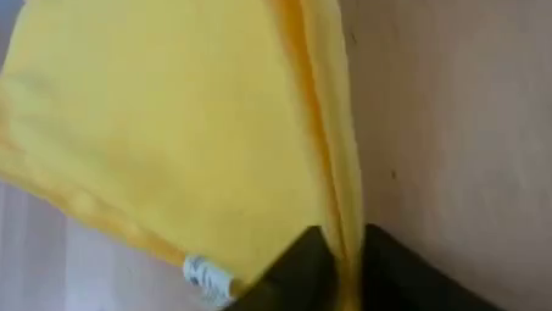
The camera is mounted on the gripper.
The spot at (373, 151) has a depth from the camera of 4.4 inches.
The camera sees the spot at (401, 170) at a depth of 4.2 inches.
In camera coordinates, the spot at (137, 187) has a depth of 6.7 inches.
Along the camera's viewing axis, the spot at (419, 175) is 4.0 inches out.
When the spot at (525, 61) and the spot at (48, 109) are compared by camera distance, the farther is the spot at (48, 109).
